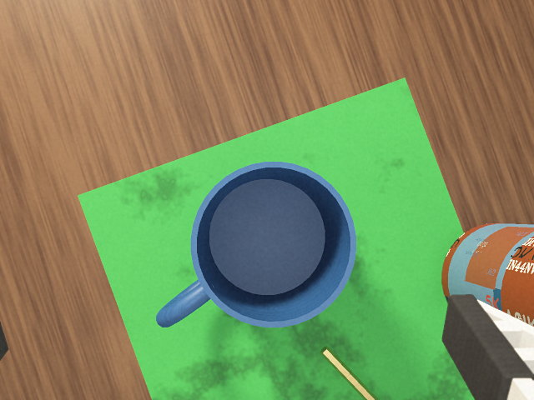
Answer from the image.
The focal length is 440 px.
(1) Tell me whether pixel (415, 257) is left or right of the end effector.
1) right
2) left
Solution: 1)
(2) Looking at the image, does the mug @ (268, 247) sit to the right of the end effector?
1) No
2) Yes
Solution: 2)
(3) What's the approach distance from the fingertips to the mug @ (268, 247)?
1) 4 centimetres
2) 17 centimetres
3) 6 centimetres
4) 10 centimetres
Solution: 2)
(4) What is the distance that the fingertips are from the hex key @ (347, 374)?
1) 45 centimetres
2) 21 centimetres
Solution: 2)
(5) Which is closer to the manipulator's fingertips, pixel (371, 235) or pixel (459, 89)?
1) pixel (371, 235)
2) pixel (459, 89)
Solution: 1)
